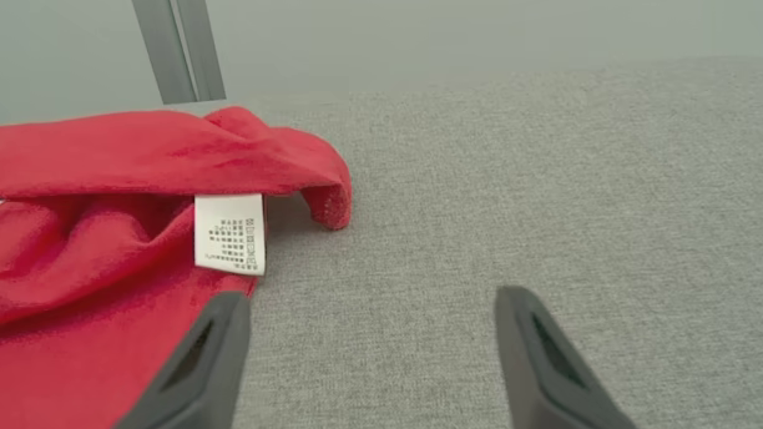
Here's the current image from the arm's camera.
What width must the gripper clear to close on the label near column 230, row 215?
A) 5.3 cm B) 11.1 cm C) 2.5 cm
C
